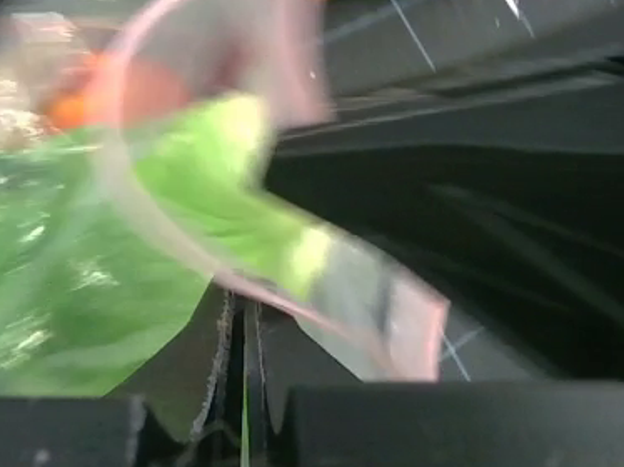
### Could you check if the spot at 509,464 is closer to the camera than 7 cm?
yes

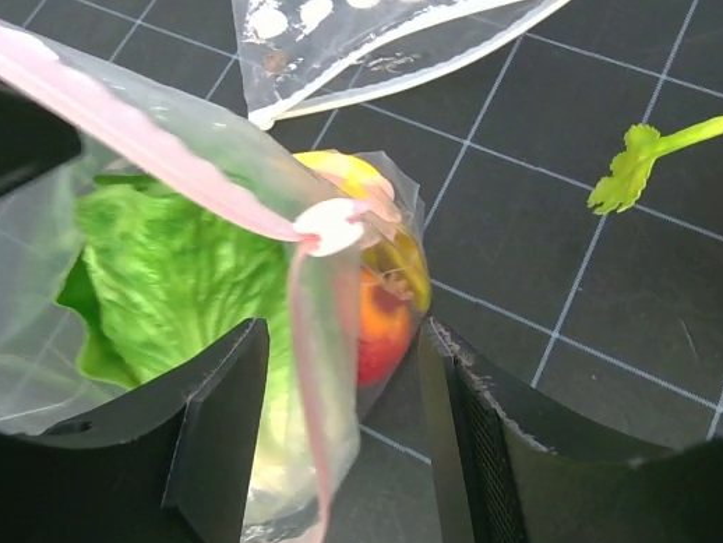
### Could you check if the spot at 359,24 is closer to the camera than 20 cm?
no

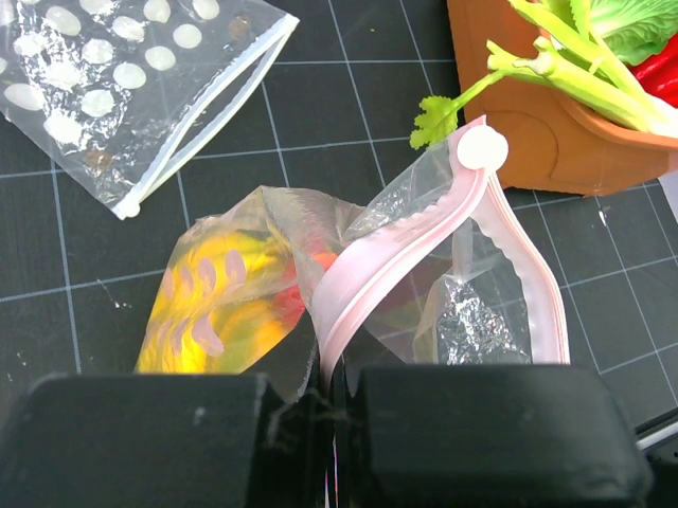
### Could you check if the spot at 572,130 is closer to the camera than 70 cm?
yes

